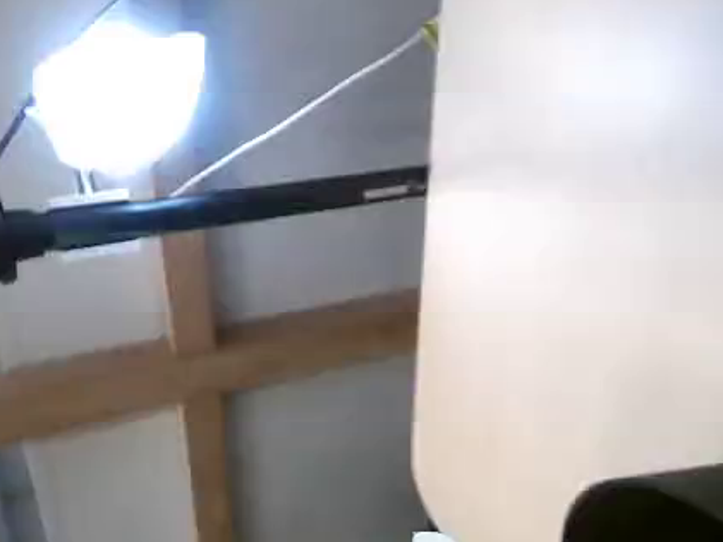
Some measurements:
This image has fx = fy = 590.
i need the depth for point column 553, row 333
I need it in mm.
395 millimeters

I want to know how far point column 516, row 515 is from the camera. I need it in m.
0.457 meters

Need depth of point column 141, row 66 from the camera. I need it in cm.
39.6 centimeters

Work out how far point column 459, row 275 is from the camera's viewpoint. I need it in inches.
18.7 inches

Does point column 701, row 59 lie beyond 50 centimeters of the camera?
No

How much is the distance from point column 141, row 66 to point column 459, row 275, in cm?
27.7 centimeters

